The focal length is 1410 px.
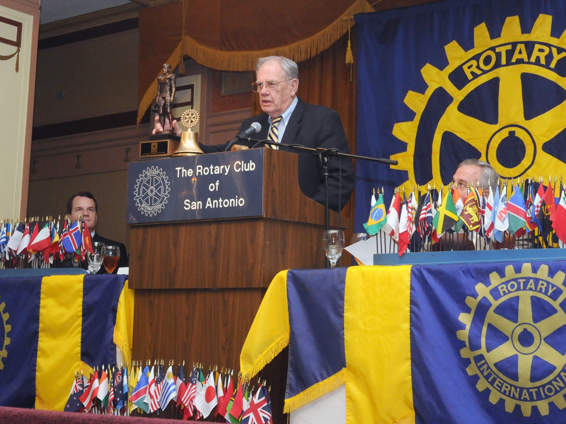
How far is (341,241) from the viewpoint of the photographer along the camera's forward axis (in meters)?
4.93

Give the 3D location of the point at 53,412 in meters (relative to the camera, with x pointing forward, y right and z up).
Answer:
(4.49, -0.73, -0.64)

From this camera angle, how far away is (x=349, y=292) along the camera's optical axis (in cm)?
446

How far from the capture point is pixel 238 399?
4.60 m

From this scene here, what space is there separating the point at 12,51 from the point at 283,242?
5.71 m

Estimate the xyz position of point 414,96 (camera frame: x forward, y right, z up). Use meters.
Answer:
(9.80, 0.91, 0.80)

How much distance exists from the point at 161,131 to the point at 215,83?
23.0 feet

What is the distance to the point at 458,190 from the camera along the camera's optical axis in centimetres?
461

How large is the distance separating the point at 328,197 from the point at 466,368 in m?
1.41

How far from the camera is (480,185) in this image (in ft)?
20.5

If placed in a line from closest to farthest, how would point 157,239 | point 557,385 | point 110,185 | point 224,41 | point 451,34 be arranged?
point 557,385 → point 157,239 → point 451,34 → point 224,41 → point 110,185

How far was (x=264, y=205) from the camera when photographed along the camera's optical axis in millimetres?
4734

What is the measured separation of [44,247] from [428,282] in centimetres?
253

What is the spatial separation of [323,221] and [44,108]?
10620mm

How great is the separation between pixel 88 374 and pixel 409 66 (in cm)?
493

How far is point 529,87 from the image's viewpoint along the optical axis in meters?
9.01

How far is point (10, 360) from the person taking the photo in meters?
6.04

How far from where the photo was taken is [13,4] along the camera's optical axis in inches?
400

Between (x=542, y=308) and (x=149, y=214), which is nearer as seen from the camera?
(x=542, y=308)

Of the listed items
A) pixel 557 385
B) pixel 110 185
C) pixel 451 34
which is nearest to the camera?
pixel 557 385

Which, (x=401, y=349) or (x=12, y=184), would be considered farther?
(x=12, y=184)

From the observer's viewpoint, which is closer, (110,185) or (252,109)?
(252,109)

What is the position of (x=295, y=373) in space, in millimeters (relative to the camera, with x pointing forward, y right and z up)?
(4594, 41, -527)
